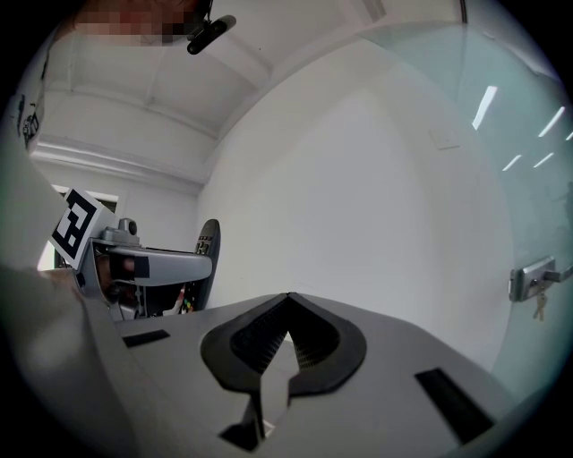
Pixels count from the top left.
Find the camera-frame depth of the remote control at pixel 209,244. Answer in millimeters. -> 146 millimeters
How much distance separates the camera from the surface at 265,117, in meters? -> 0.824 meters
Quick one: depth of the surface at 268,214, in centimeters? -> 67.2 centimeters
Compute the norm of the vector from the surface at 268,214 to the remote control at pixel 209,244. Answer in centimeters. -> 53.3 centimeters
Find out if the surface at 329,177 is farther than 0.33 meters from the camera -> Yep
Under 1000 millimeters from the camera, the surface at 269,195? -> Yep
